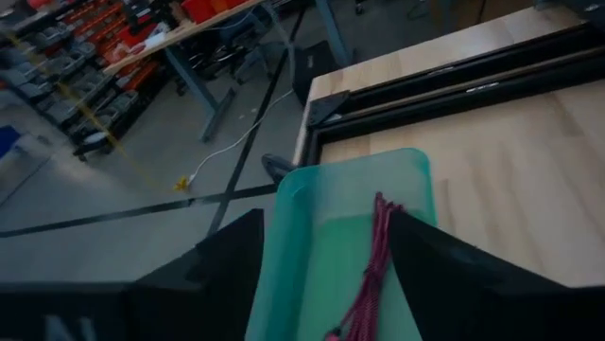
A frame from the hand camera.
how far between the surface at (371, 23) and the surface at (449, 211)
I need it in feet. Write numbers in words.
Eight feet
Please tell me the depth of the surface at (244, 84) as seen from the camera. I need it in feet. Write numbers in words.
Eight feet
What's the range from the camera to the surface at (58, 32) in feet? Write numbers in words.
Nine feet
